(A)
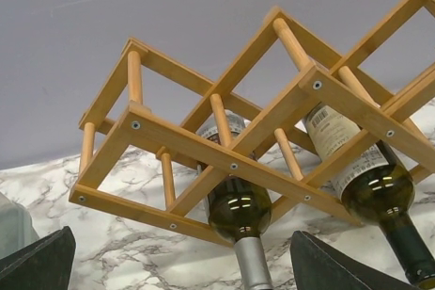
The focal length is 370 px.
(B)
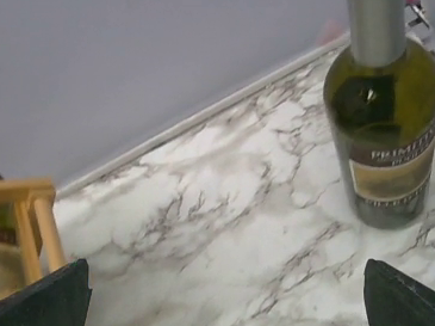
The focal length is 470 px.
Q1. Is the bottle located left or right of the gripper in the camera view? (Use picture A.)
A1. Right.

